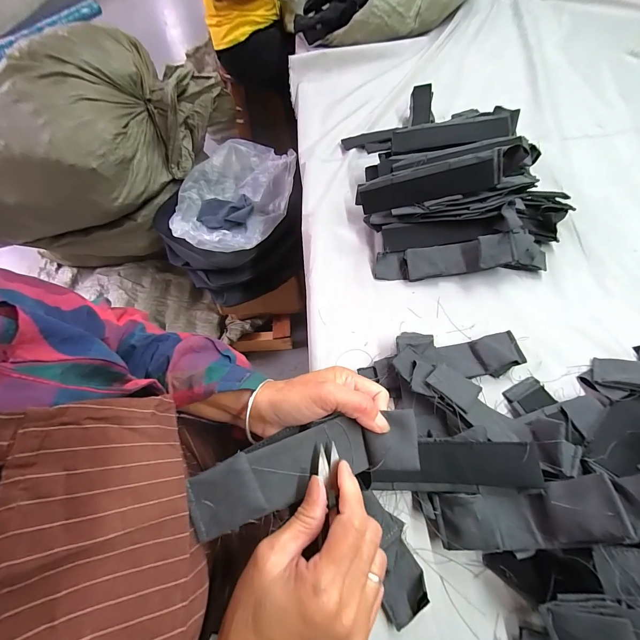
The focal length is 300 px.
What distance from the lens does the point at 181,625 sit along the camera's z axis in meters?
0.177

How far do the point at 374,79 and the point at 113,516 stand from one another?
1.057m

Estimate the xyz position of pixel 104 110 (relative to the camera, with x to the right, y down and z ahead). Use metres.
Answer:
(-0.606, -0.589, 0.856)

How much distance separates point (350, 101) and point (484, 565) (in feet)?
3.173

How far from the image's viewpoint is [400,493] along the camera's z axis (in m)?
0.320

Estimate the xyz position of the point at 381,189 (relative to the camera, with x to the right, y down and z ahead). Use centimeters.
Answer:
(9.4, -20.0, 46.8)

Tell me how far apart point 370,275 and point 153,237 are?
1.008 metres

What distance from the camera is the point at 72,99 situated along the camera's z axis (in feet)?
2.659

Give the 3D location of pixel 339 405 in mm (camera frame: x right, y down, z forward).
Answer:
(15, 67, 237)

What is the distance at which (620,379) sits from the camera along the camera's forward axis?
34.7cm

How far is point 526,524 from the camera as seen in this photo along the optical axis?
0.268 m

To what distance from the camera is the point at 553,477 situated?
0.274 metres

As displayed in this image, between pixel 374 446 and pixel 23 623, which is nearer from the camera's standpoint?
pixel 23 623

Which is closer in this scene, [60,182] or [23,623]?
[23,623]

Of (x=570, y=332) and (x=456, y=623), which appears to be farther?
(x=570, y=332)

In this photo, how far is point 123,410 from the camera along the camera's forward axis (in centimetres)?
19.1

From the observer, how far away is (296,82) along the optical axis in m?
0.899

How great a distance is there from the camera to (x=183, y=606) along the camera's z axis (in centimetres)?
18.1

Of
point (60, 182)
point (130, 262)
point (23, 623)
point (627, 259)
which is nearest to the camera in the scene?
point (23, 623)

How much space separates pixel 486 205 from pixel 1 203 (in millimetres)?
1234

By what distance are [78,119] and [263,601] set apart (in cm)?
112.6

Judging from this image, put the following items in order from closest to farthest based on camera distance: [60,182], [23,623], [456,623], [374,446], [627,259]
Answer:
[23,623] < [374,446] < [456,623] < [627,259] < [60,182]

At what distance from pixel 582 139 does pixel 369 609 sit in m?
0.897
